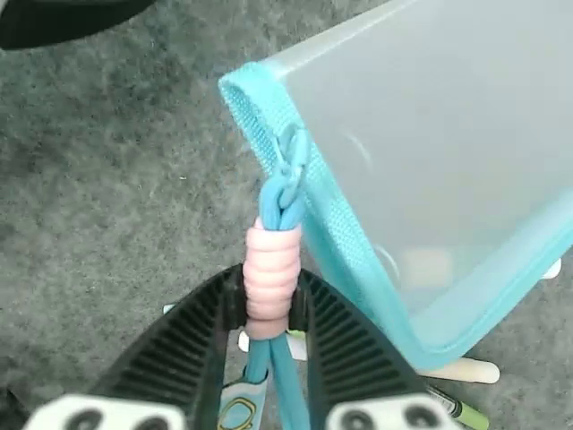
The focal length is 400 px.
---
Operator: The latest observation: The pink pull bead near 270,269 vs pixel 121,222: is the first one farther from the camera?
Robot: no
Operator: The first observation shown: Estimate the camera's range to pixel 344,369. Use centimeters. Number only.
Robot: 9.1
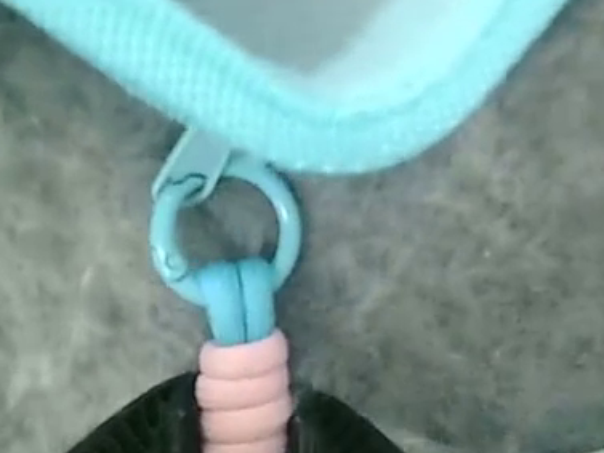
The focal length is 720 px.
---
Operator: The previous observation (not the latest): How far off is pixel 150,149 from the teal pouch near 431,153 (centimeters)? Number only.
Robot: 13.7
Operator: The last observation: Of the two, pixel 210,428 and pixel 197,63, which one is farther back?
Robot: pixel 210,428
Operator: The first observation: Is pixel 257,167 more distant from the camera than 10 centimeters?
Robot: yes
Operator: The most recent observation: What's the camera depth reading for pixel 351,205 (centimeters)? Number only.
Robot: 11.6
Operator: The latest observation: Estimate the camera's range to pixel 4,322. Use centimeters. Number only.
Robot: 12.0
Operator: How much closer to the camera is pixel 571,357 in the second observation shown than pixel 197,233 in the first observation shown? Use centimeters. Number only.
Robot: 7.3
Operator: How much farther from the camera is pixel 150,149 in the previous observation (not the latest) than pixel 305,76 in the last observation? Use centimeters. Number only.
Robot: 8.3
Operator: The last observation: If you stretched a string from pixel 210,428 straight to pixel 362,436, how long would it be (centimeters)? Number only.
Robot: 2.5
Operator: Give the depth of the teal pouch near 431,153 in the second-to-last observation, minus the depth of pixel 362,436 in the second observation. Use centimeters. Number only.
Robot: 9.2
